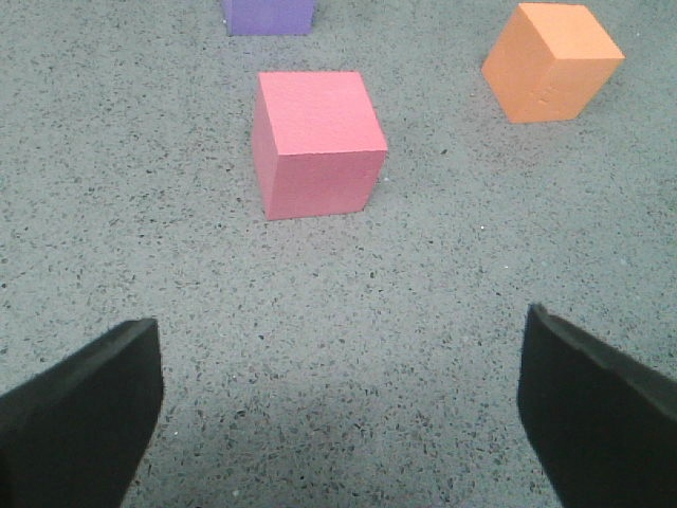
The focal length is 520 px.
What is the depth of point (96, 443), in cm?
7.7
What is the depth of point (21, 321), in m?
0.243
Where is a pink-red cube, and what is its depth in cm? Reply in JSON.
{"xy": [315, 143], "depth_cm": 26.4}
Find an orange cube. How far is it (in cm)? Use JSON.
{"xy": [550, 59], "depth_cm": 35.0}
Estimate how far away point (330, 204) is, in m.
0.302
